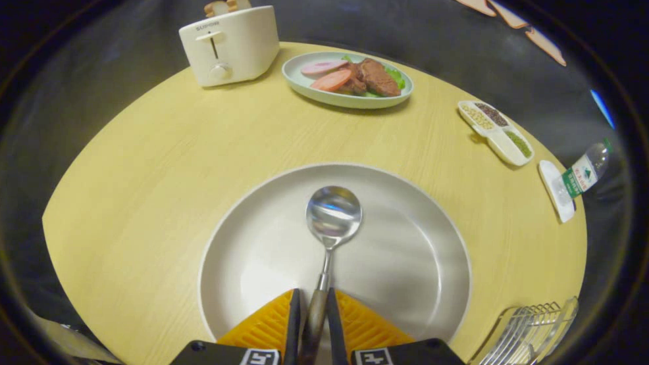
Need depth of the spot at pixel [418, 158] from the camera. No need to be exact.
around 243 millimeters

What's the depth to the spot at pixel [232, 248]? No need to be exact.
around 155 millimeters

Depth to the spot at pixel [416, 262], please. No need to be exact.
around 162 millimeters

